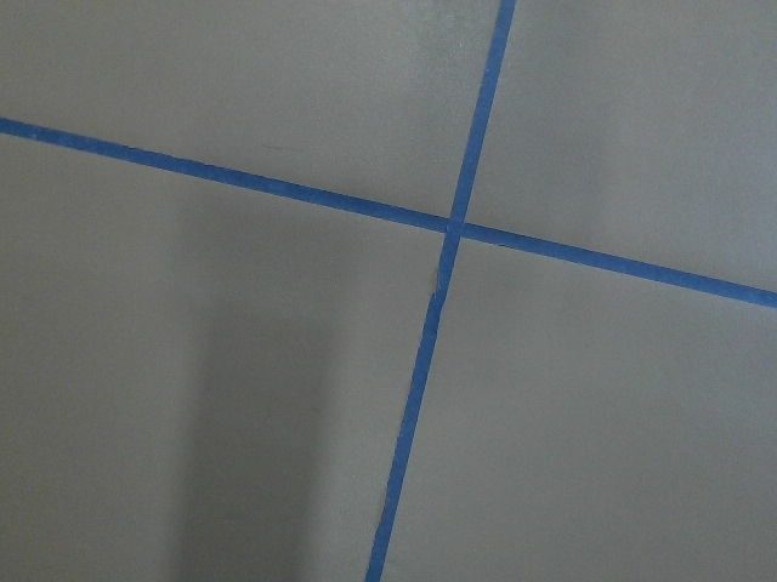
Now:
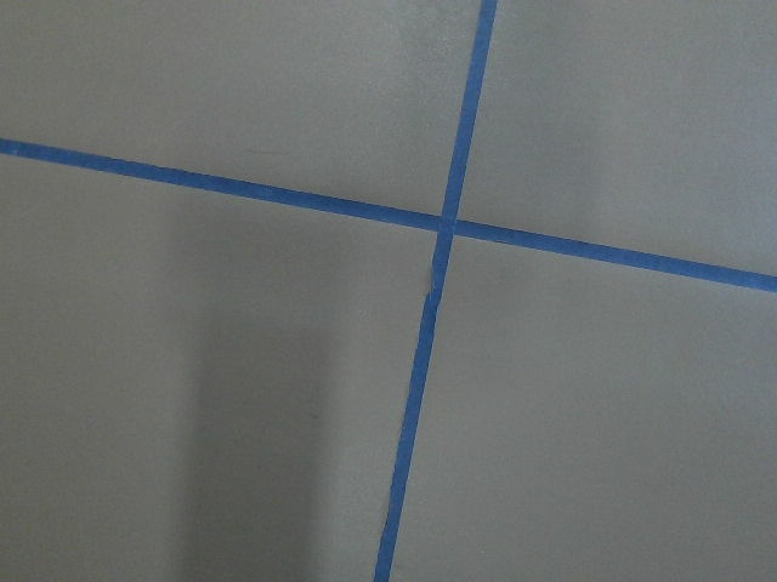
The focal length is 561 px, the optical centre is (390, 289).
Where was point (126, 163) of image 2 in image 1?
[143, 152]
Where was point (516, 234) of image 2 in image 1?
[522, 239]
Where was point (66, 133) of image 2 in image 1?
[85, 121]
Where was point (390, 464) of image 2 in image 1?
[388, 460]
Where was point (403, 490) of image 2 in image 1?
[400, 486]
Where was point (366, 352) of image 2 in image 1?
[369, 348]
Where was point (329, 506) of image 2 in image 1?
[326, 498]
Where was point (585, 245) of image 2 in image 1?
[589, 253]
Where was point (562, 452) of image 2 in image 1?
[558, 456]
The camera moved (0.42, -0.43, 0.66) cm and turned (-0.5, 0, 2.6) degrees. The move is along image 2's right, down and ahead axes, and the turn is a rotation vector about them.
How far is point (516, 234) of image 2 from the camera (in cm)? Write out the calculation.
Same point in image 1: (522, 239)
Lens distortion: small
With the camera's turn undone = (522, 239) rotated by (0.5, 0, -2.6) degrees = (520, 228)
Parallax in y = 228 - 234 = -6 px, too small to triangulate
Depth by eye: about 36.2 cm
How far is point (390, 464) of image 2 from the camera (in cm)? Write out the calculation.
Same point in image 1: (388, 460)
Lens distortion: small
With the camera's turn undone = (388, 460) rotated by (0.5, 0, -2.6) degrees = (396, 455)
Parallax in y = 455 - 464 = -9 px, too small to triangulate
Depth by eye: about 36.6 cm
